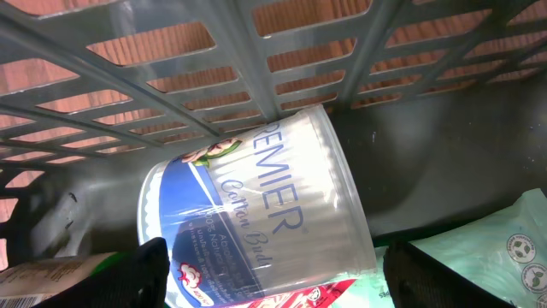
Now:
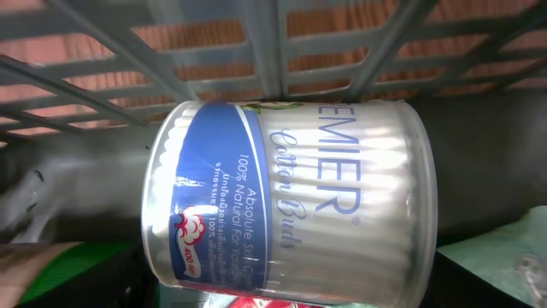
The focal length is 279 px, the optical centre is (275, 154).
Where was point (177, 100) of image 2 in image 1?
[186, 125]
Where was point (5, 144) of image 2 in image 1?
[43, 172]
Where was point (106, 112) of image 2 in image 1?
[127, 139]
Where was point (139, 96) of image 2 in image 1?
[154, 124]
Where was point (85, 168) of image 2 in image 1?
[111, 187]
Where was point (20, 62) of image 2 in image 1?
[60, 112]
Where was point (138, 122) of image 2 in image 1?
[154, 144]
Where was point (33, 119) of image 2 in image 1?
[67, 150]
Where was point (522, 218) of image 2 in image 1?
[516, 202]
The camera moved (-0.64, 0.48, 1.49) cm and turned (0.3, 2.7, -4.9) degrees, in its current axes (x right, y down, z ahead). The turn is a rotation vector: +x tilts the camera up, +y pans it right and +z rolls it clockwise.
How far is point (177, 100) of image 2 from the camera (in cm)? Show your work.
Same point in image 1: (186, 125)
Lens distortion: small
Corrected for the turn = (186, 125) rotated by (-0.3, -2.7, 4.9) degrees = (174, 118)
Disparity in y = 118 - 100 = 18 px
Pixels from centre = 118 - 154 = -36 px
Depth = (focal length · move down - pixels from centre · move ahead) / disparity = (279 · 0.48 - (-36) · 1.49) / 18 = (133.92 - (-53.64)) / 18 = 187.56 / 18 = 10.4 cm
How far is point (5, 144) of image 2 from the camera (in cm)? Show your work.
Same point in image 1: (43, 172)
Lens distortion: small
Corrected for the turn = (43, 172) rotated by (-0.3, -2.7, 4.9) degrees = (19, 153)
Disparity in x = 19 - 5 = 14 px
Pixels from centre = 19 - 275 = -256 px
Depth = (focal length · move right - pixels from centre · move ahead) / disparity = (279 · (-0.64) - (-256) · 1.49) / 14 = (-178.56 - (-381.44)) / 14 = 202.88 / 14 = 14.5 cm
